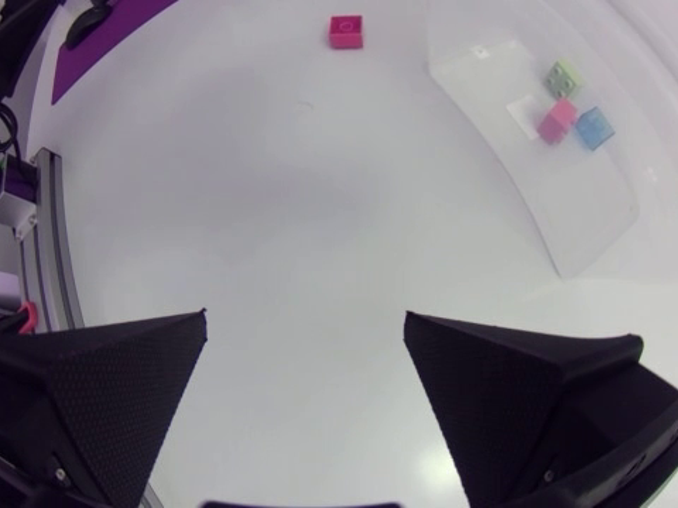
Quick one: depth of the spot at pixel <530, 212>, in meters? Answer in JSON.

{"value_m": 0.227}

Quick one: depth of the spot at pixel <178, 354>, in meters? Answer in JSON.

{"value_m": 0.080}

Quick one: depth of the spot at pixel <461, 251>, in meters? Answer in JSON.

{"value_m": 0.230}

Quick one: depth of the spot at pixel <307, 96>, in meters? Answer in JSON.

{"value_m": 0.269}

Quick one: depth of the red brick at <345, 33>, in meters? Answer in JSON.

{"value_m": 0.259}

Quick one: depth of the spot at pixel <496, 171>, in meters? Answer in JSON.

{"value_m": 0.237}

